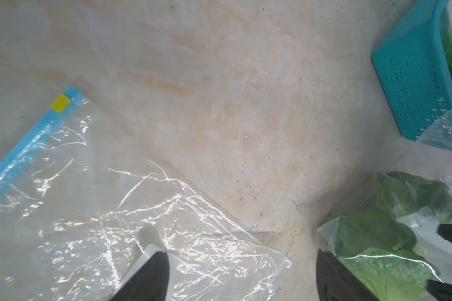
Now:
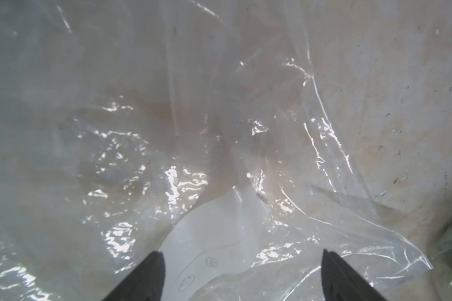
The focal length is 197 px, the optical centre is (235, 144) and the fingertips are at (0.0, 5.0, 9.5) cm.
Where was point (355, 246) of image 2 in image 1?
[248, 263]
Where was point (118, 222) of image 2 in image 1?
[75, 297]
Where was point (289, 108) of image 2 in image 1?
[173, 197]
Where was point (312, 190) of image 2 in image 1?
[206, 237]
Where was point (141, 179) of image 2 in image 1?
[88, 264]
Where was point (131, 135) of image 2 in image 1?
[78, 241]
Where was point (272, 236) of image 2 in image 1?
[188, 275]
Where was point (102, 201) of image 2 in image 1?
[64, 285]
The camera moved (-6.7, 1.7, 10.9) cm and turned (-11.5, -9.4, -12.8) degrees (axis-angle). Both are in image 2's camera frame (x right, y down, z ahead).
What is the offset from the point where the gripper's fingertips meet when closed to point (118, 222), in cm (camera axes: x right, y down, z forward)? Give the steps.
Match in image 1: (75, 297)
Lens distortion: small, but non-square pixels can throw off triangulation
Depth by eye ≈ 11.5 cm
Right of the camera ≈ -6.9 cm
Down from the camera ≈ 4.3 cm
From the fingertips = (right, down, depth) - fingertips = (-6.9, 4.3, 11.5) - (0.0, 5.0, 9.5) = (-6.9, -0.7, 2.0) cm
Between the fingers? no
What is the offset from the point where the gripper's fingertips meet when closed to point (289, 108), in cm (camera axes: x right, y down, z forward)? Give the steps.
Match in image 1: (173, 197)
Lens distortion: small
With the camera's turn undone = (173, 197) rotated by (11.5, 9.4, 12.8) degrees = (203, 145)
Parallax in x = 203 - 289 = -86 px
Pixels from centre = 203 - 235 = -32 px
Depth = (focal length × move right - pixels from centre × move ahead) / parallax = (197 × (-6.7) - (-32) × 10.9) / (-86) = (-1319.9 - (-348.8)) / (-86) = -971.1 / (-86) = 11.3 cm
Right of the camera = (x - centre x) × depth / focal length = (289 - 235) × 11.3 / 197 = 3.1 cm
Down from the camera = (y - centre y) × depth / focal length = (108 - 144) × 11.3 / 197 = -2.1 cm
From the fingertips = (right, down, depth) - fingertips = (3.1, -2.1, 11.3) - (0.0, 5.0, 9.5) = (3.1, -7.1, 1.8) cm
Between the fingers? no
